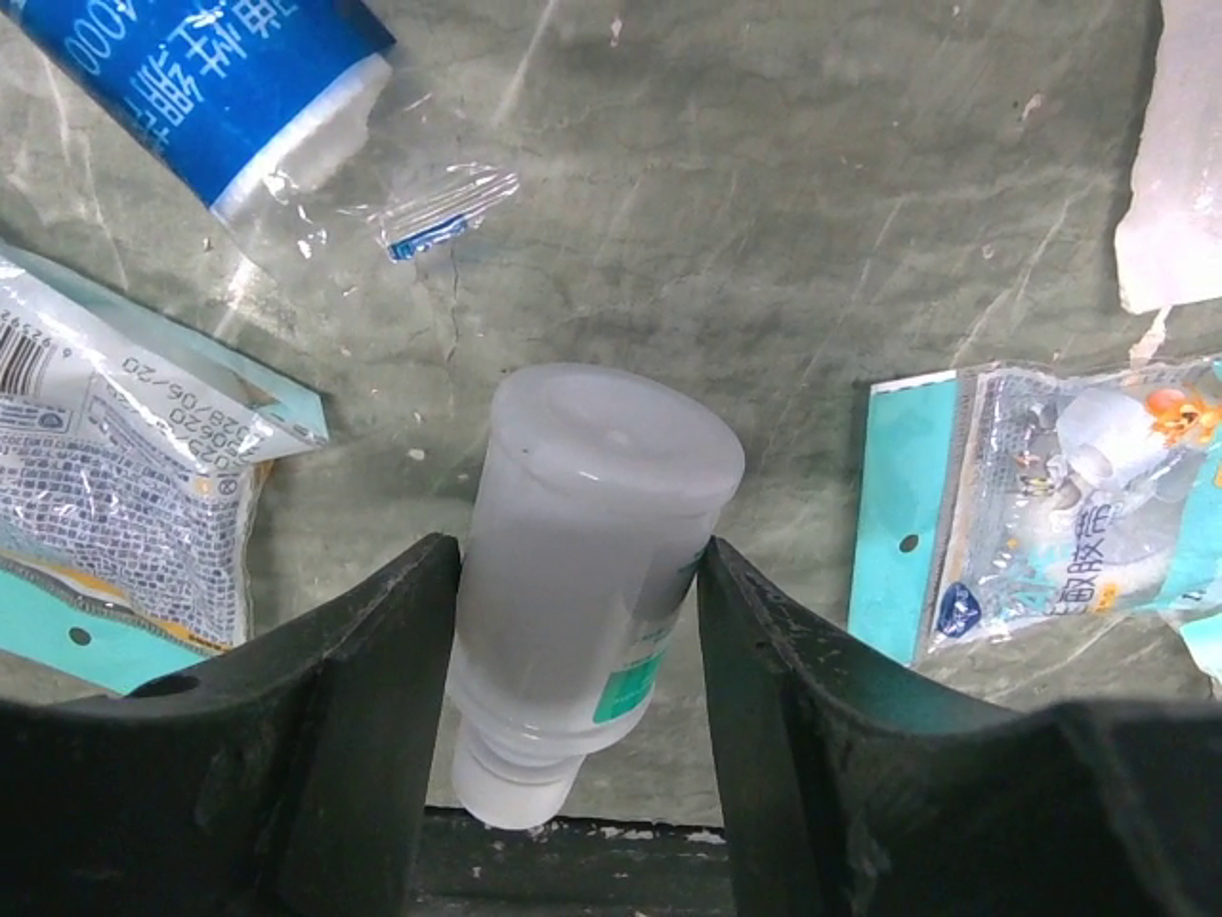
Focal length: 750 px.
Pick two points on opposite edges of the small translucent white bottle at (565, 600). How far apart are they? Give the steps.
True size ≈ 4.1 cm
Endpoints: (461, 580), (677, 622)
Size in the image = √((677 − 461)² + (622 − 580)²) = 220 px
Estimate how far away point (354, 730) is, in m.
0.089
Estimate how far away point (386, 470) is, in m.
0.161
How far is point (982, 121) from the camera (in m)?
0.134
